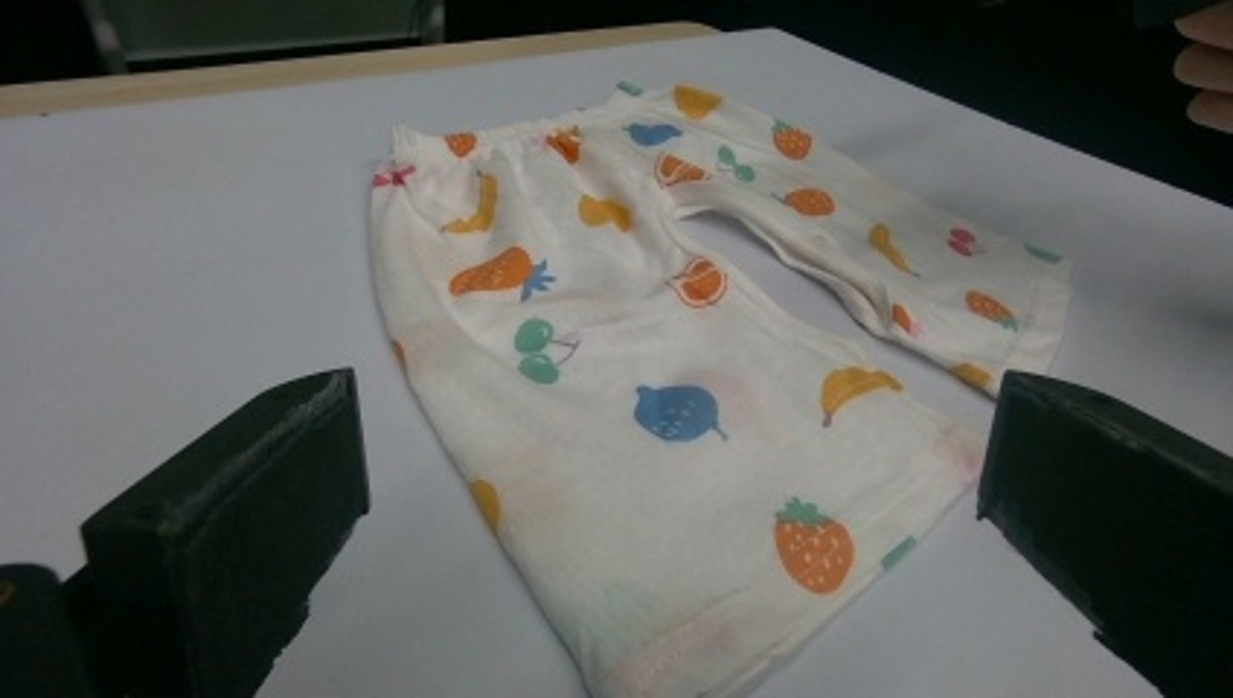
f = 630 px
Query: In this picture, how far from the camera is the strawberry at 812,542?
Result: 18.2 centimeters.
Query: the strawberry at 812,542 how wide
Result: 2.4 centimeters.
